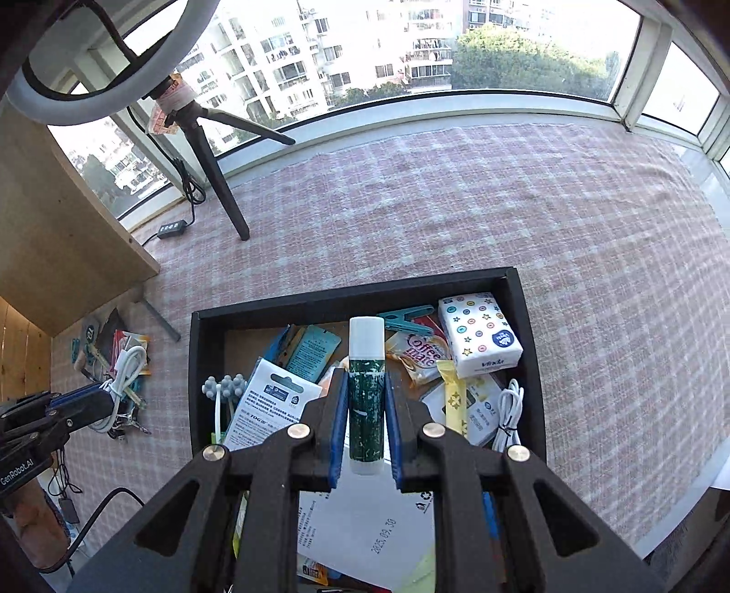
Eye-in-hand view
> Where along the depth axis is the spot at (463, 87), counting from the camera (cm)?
About 32.2 cm
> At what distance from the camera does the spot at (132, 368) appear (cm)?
About 26.2 cm
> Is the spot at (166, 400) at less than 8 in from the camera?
No
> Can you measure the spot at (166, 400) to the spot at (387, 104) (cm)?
About 50.8 cm
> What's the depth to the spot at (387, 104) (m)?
About 0.341 m
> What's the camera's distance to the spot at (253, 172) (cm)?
About 35.9 cm
